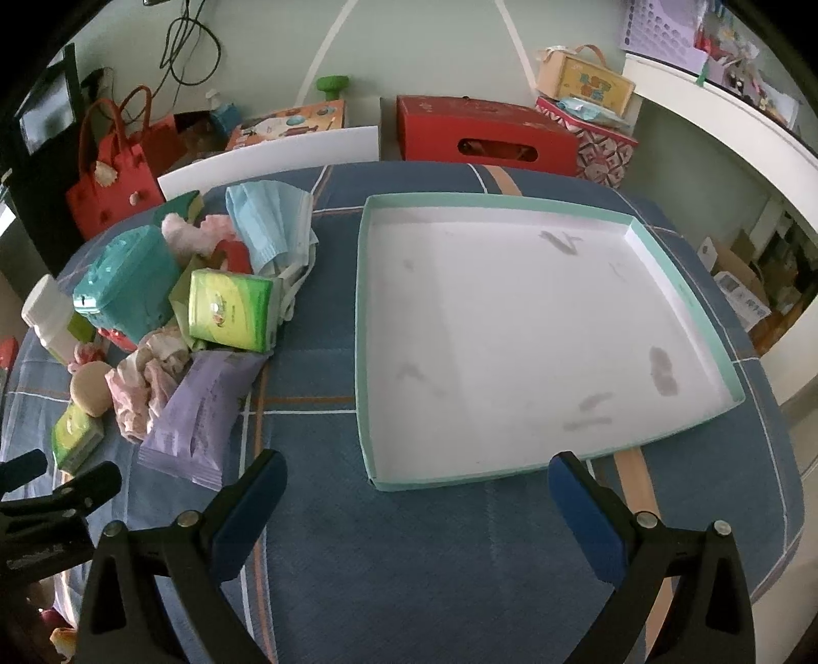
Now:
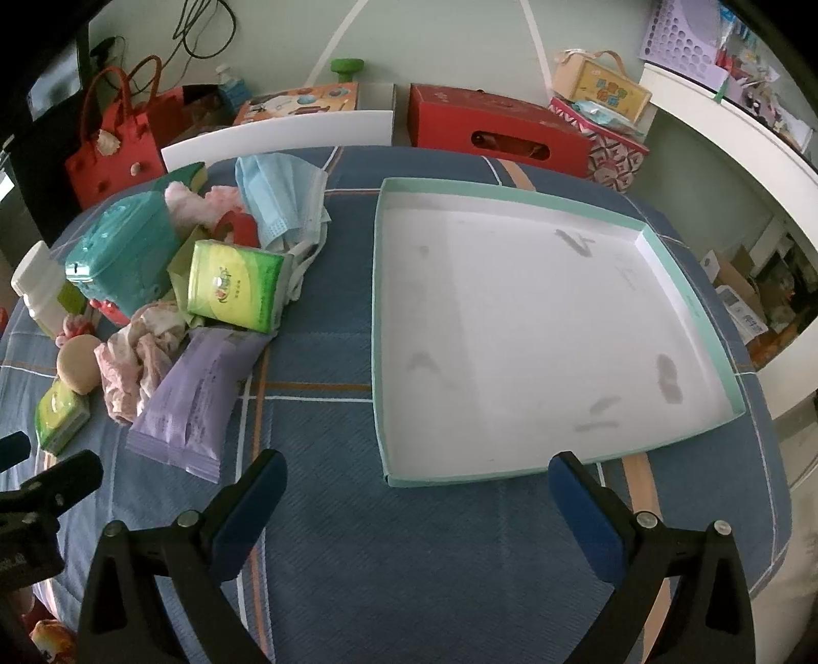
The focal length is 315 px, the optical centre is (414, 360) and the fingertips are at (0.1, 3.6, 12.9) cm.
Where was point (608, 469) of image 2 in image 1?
[601, 466]
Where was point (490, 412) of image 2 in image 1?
[478, 416]
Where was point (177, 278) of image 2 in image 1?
[178, 305]
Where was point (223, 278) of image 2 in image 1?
[219, 304]
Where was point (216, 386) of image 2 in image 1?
[217, 404]
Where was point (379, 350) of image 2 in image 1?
[363, 362]
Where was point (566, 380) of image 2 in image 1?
[555, 380]
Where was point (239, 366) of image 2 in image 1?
[239, 385]
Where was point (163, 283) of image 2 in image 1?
[166, 311]
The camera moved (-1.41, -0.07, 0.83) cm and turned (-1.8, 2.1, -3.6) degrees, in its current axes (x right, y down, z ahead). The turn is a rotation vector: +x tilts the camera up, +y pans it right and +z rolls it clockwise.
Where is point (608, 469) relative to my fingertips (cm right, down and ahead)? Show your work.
In image 1: (601, 466)
Lens distortion: too large to triangulate
Depth by eye ≈ 15.3 cm
Right of the camera ≈ 11.5 cm
Down from the camera ≈ 6.5 cm
From the fingertips = (right, down, depth) - fingertips = (11.5, 6.5, 15.3) - (0.1, 3.6, 12.9) = (11.4, 2.9, 2.4) cm
Between the fingers? no
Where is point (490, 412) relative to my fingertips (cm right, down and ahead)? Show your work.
In image 1: (478, 416)
Lens distortion: small
Corrected for the turn = (478, 416) rotated by (1.8, -2.1, 3.6) degrees = (462, 409)
Parallax in x = 462 - 490 = -28 px
Pixels from centre = 462 - 414 = 48 px
Depth = (focal length · move right - pixels from centre · move ahead) / parallax = (315 · (-1.41) - 48 · 0.83) / (-28) = (-444.15 - 39.84) / (-28) = -483.99 / (-28) = 17.3 cm
Right of the camera ≈ 4.3 cm
Down from the camera ≈ 3.0 cm
From the fingertips = (right, down, depth) - fingertips = (4.3, 3.0, 17.3) - (0.1, 3.6, 12.9) = (4.2, -0.6, 4.4) cm
Between the fingers? no
